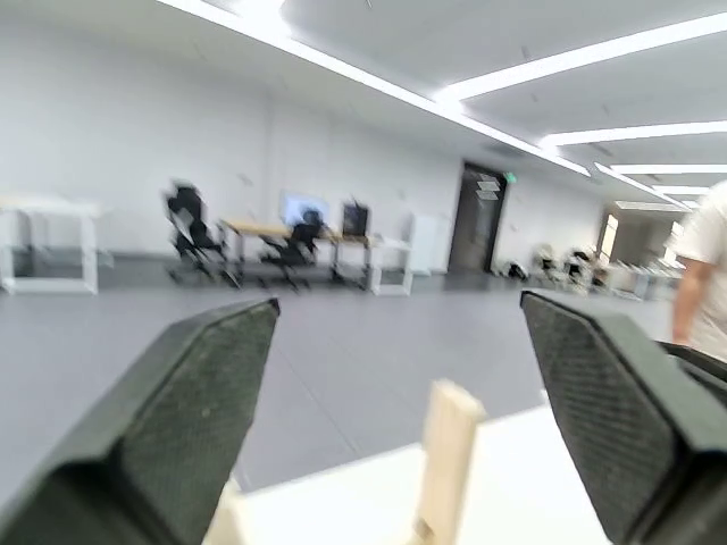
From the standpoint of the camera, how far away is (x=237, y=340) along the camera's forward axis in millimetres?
76

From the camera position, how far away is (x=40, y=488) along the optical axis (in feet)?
0.14

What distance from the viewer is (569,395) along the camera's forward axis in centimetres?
7.2

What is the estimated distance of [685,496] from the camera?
0.05 metres

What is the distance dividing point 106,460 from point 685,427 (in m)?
0.08

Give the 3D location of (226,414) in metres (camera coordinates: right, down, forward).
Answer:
(-0.031, 0.026, 0.072)

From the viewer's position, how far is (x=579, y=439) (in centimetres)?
6.9

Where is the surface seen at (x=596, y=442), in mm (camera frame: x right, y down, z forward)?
(41, 28, 64)

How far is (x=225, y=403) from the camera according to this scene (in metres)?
0.07

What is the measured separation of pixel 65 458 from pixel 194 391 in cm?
2.0

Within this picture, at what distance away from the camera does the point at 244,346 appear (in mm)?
79

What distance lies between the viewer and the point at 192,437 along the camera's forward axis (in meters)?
0.06

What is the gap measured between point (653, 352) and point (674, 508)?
0.078 feet

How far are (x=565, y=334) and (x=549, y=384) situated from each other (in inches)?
0.58

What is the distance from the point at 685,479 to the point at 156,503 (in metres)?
0.08

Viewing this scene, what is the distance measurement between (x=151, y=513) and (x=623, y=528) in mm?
76

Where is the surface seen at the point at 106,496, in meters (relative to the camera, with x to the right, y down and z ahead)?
(-0.037, 0.029, 0.047)

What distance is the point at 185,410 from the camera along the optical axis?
0.06 m
